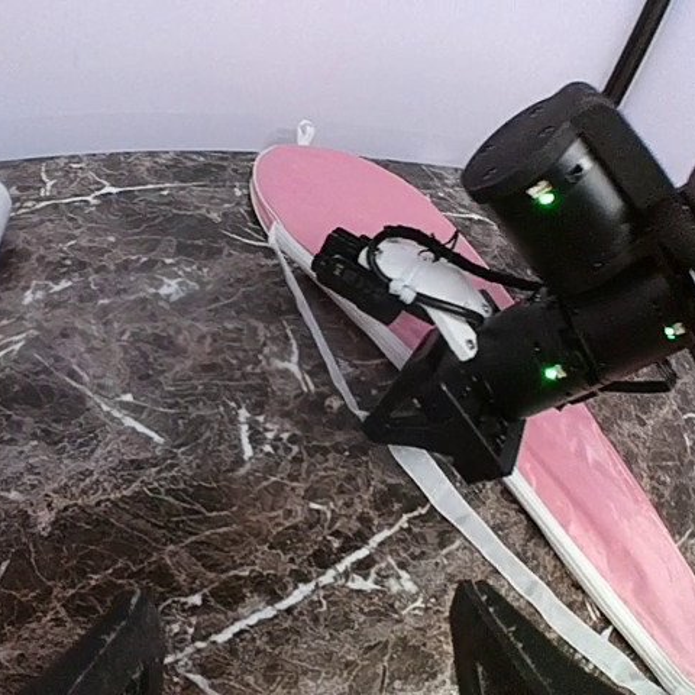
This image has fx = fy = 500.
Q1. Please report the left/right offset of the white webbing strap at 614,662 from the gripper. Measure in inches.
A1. right: 8.5

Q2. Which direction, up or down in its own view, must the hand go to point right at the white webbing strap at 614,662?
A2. down

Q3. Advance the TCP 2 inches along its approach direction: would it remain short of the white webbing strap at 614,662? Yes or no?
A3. yes

